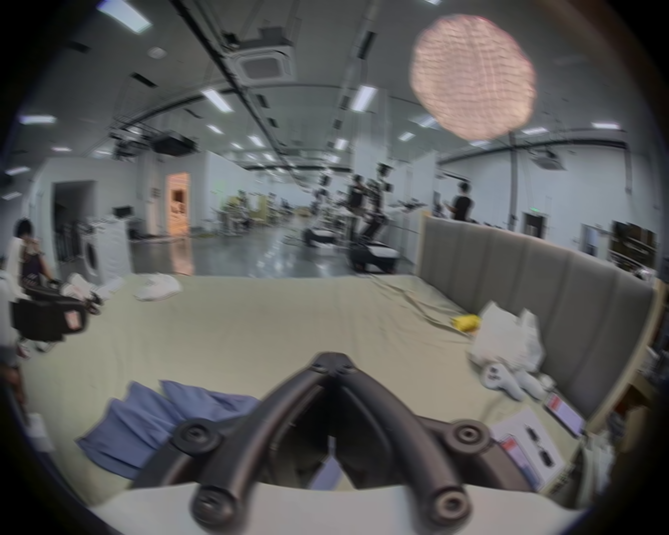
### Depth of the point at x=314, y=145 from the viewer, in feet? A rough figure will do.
23

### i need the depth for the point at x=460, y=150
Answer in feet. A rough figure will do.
18

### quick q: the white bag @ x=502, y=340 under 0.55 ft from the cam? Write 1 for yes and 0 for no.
0

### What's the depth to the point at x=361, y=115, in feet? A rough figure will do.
16

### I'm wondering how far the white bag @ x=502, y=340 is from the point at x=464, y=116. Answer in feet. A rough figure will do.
4

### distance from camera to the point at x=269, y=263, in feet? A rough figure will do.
10

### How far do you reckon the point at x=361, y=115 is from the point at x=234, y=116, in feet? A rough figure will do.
14

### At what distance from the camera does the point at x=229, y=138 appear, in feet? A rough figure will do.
19

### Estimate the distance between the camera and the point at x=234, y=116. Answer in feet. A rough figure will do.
15

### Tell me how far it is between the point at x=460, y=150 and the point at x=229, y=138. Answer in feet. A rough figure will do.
28

